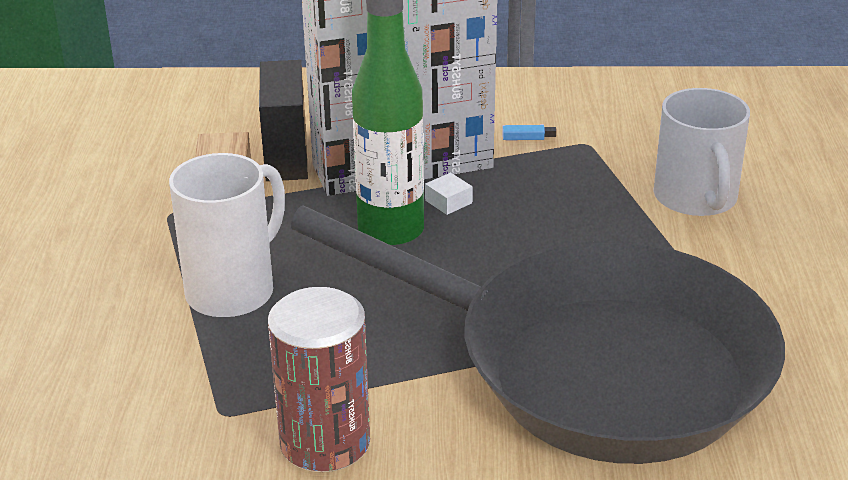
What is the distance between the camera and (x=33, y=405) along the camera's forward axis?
102.6 cm

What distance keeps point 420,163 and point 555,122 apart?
0.25 meters

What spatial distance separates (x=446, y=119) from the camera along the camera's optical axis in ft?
4.11

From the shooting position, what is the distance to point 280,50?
327.6 cm

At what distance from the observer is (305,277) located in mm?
1156

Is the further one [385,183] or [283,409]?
[385,183]

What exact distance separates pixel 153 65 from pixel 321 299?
240.2cm

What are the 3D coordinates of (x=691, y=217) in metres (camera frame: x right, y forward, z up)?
(0.244, 1.228, 0.020)

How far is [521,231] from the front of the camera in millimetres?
1211

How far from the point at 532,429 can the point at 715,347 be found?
18.4 centimetres

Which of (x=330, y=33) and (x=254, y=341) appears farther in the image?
(x=330, y=33)

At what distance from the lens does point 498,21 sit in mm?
3396

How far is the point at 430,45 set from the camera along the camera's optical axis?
3.953ft

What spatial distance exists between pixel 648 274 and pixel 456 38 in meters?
0.28

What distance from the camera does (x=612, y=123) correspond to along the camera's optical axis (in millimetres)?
1370

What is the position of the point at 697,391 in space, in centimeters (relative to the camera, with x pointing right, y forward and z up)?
(20.8, 102.4, -11.5)

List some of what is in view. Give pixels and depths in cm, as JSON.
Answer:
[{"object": "bottle", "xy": [388, 131], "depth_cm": 112.9}, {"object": "can", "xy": [320, 378], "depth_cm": 90.9}]

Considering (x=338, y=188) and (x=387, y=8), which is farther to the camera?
(x=338, y=188)
